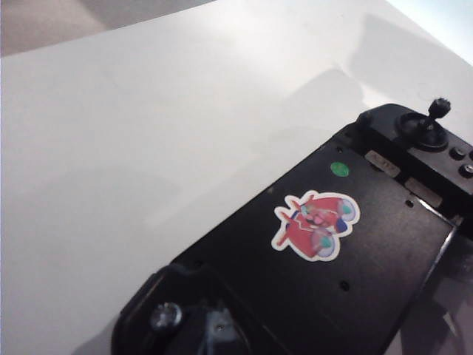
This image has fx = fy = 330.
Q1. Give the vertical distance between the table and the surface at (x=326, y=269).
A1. About 2.8 cm

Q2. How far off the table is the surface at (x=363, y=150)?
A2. About 2.7 cm

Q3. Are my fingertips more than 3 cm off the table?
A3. Yes

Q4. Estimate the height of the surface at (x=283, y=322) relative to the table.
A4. About 2.9 cm

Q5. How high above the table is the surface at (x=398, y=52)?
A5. About 0.0 cm

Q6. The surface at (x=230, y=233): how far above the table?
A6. About 2.6 cm

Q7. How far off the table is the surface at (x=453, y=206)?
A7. About 3.2 cm

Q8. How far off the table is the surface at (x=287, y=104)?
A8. About 0.0 cm

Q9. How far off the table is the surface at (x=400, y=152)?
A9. About 3.5 cm

